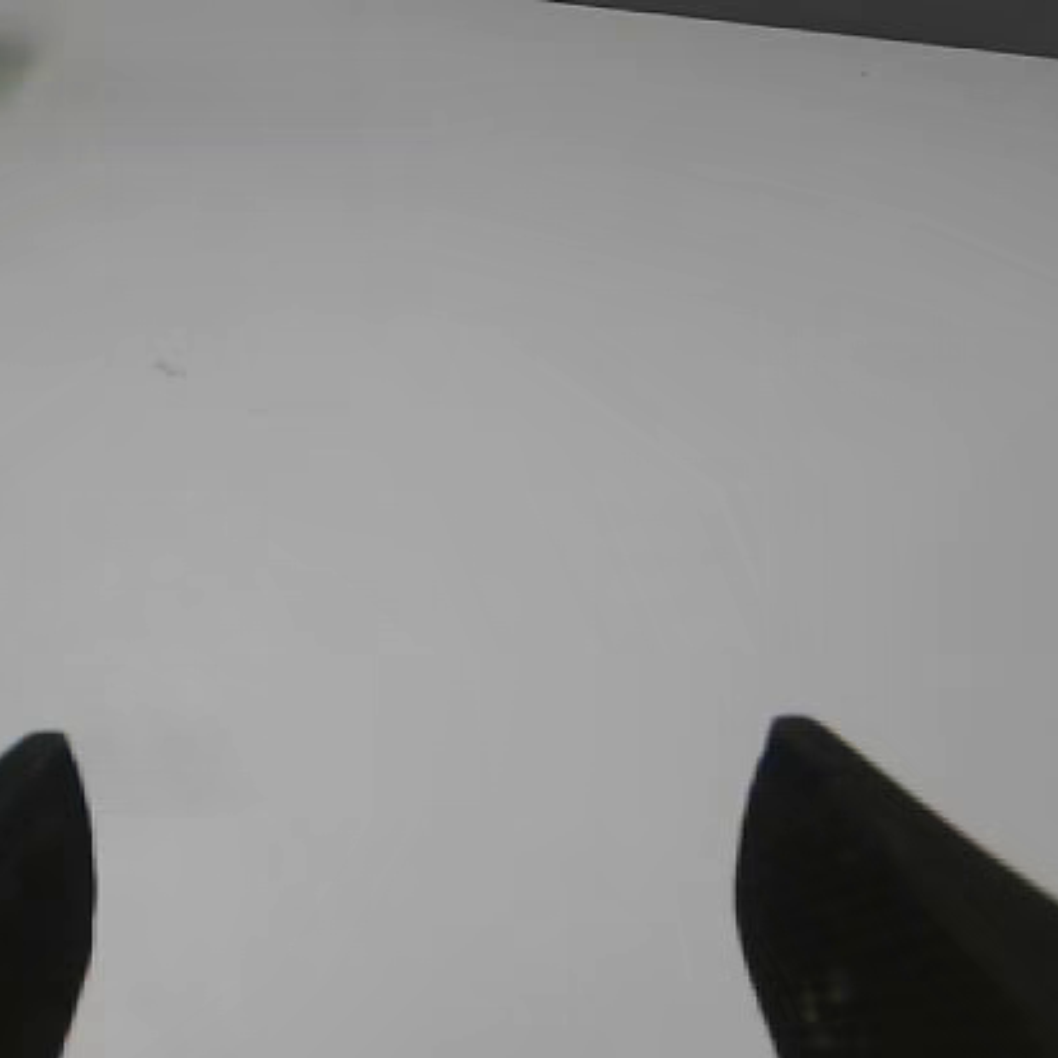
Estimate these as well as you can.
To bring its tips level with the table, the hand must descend 204 millimetres.
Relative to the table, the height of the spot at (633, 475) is 0 millimetres.
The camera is 315 millimetres above the table.
